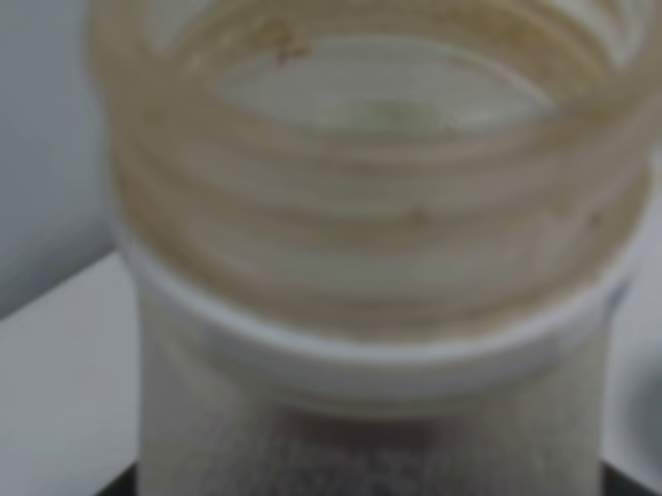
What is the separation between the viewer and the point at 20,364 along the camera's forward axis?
35.6cm

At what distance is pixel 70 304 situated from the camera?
37.0 cm

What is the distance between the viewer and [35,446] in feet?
1.058

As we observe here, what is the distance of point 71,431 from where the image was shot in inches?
12.63

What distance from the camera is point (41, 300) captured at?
37.9 centimetres

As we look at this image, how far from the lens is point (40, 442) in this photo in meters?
0.323

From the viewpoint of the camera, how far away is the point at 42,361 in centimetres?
35.2

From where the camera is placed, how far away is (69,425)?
323 mm

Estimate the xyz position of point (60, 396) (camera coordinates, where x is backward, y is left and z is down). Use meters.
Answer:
(-0.335, 0.142, 0.080)

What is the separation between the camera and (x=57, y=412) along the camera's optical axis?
0.330m

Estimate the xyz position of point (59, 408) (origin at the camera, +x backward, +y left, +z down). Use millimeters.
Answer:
(-331, 141, 85)

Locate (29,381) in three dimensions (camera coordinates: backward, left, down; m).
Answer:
(-0.347, 0.164, 0.075)
